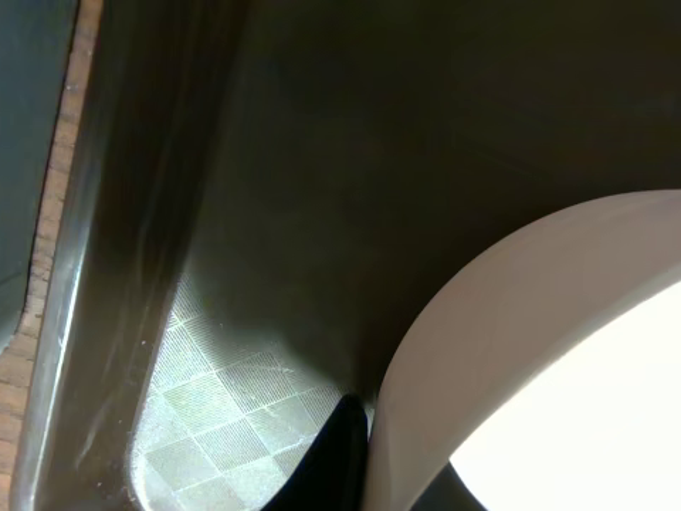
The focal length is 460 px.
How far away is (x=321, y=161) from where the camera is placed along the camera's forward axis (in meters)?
0.080

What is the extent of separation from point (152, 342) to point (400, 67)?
2.71 inches

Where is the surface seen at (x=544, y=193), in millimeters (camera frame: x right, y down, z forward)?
(37, -11, 82)

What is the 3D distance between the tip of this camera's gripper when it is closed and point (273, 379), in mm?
22

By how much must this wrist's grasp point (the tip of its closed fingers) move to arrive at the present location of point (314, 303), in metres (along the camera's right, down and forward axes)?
(-0.012, -0.025, -0.005)

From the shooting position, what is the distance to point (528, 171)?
8.0cm

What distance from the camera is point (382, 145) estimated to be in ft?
0.258

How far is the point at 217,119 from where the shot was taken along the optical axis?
7.8 centimetres

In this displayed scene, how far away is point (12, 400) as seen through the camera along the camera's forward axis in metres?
0.100

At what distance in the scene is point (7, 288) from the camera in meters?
0.088

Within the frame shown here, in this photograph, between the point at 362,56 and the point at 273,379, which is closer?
the point at 362,56

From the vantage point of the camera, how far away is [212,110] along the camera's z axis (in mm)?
77

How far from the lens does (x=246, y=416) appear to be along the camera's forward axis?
0.098 meters

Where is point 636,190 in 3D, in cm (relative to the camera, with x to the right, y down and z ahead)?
(5.5, -1.2, 8.2)

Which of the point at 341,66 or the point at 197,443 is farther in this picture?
the point at 197,443

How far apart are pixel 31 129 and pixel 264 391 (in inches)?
2.43

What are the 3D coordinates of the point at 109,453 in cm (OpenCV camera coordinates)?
(-4.8, 4.1, 9.9)

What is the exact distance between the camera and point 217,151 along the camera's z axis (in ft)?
0.260

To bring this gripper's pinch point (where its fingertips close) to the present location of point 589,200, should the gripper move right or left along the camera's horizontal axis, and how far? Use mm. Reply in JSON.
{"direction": "right", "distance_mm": 39}

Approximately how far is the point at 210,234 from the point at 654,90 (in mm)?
82

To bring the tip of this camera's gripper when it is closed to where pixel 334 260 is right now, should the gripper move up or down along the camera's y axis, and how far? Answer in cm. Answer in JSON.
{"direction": "up", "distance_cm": 3.3}

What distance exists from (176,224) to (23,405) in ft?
0.181

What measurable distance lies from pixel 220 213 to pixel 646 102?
0.077 m
